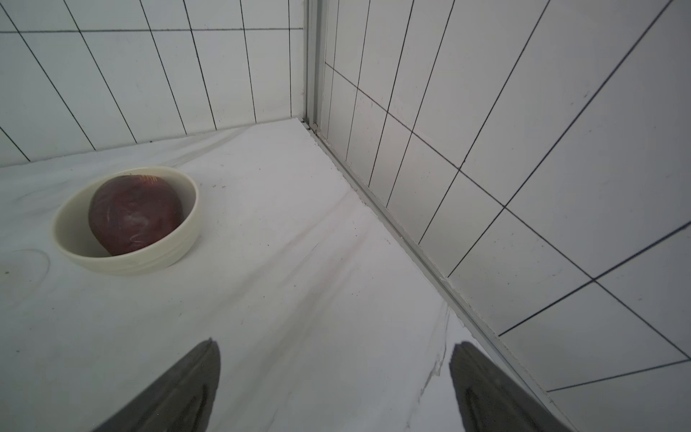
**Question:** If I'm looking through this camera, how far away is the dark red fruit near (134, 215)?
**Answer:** It's about 21.3 cm away.

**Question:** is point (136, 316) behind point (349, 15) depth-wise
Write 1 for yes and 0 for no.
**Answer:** 0

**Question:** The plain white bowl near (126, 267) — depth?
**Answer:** Roughly 20.1 cm.

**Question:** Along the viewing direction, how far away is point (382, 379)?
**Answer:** 21.0 cm.

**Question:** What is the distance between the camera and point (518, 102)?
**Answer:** I'd say 22.5 cm.

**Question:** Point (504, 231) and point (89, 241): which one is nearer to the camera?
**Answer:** Point (89, 241) is in front.

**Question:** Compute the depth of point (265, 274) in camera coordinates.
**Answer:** Depth: 26.3 cm.

